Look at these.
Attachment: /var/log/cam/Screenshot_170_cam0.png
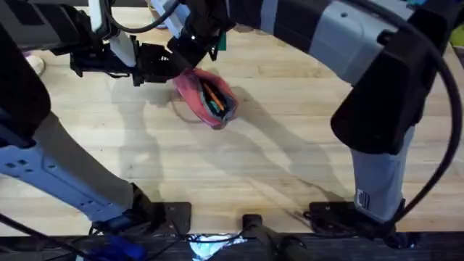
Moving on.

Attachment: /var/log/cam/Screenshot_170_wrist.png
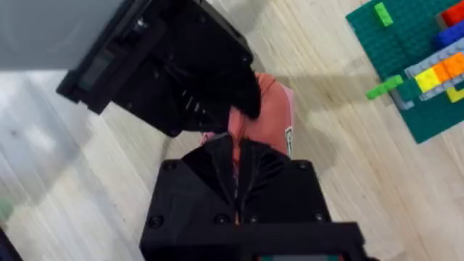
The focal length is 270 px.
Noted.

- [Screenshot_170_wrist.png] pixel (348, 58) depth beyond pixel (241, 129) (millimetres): 74
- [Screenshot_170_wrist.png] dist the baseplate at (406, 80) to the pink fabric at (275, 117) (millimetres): 119
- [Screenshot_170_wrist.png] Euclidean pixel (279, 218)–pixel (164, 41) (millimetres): 117
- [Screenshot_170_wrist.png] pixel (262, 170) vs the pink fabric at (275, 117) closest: pixel (262, 170)
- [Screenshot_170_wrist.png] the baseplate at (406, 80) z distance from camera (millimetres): 233
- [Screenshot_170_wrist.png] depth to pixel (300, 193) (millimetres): 145
